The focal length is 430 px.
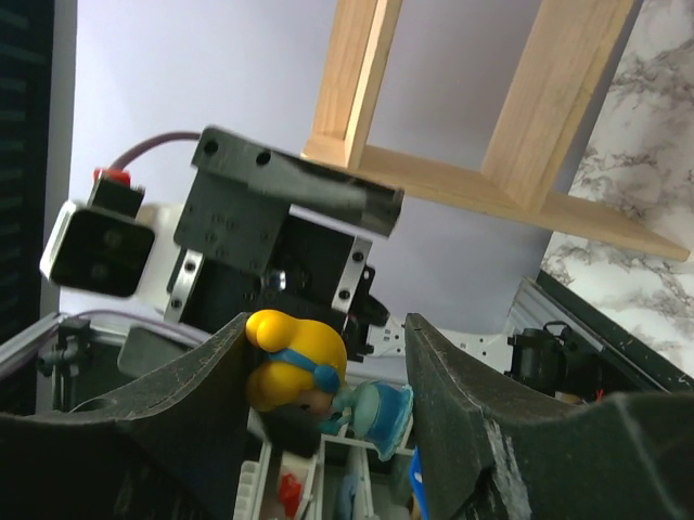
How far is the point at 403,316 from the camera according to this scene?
2.949 ft

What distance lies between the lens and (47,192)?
2.47 metres

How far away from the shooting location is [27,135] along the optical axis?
225.4 cm

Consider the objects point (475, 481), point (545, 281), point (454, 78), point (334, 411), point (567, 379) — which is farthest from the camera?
point (545, 281)

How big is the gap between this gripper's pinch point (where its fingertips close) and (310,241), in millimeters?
79

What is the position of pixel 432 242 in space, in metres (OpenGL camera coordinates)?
(0.163, 0.040, -0.846)

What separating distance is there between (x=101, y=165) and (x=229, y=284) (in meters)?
0.70

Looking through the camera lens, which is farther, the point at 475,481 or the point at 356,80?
the point at 356,80

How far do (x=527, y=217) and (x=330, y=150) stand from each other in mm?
246

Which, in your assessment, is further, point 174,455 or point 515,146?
point 515,146

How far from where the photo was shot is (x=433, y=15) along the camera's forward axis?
71.5 centimetres

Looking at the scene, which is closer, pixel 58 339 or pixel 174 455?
pixel 174 455

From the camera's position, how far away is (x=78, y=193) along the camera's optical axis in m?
0.79

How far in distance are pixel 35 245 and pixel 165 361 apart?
9.619ft

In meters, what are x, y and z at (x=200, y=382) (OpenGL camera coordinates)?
(-0.030, -0.024, -0.085)

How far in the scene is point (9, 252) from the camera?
2.36 m

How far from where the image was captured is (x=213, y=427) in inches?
3.41

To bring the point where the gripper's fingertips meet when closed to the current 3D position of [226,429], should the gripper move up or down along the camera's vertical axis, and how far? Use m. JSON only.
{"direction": "down", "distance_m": 0.018}

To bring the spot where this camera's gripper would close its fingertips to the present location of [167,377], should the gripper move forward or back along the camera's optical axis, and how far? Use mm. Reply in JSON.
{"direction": "back", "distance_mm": 61}

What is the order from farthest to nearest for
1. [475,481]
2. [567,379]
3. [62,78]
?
[62,78]
[567,379]
[475,481]

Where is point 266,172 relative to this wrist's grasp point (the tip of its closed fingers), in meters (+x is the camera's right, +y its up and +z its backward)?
(-0.030, 0.058, -0.035)

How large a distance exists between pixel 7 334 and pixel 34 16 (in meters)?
1.76

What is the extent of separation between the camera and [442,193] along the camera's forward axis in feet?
1.56

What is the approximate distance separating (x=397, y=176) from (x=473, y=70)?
15.24 inches

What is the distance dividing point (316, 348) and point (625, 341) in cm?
61.0

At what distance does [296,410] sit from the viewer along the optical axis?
5.04 inches

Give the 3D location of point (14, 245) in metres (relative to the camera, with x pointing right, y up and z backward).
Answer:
(-1.893, 0.095, -2.375)
